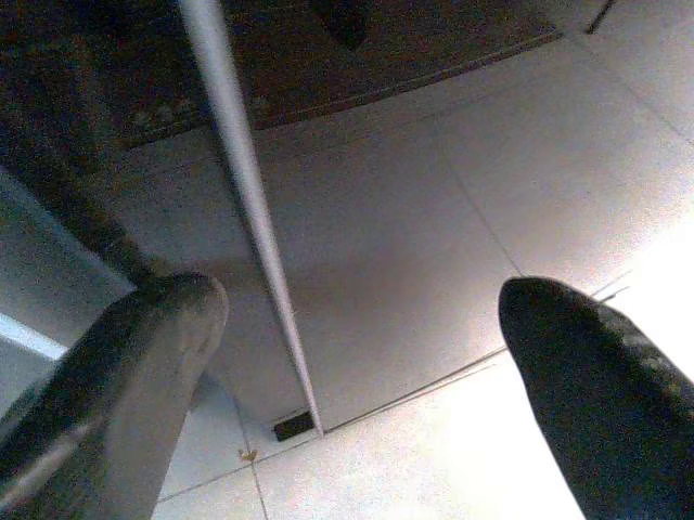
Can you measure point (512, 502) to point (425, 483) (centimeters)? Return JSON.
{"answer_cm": 13.3}
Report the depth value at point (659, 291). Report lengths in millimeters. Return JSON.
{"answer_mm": 826}
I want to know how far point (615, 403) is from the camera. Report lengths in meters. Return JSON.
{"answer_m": 0.065}
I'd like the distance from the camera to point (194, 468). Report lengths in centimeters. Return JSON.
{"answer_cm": 69.3}
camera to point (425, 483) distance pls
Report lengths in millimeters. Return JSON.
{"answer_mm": 680}
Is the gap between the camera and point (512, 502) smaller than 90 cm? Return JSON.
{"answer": true}
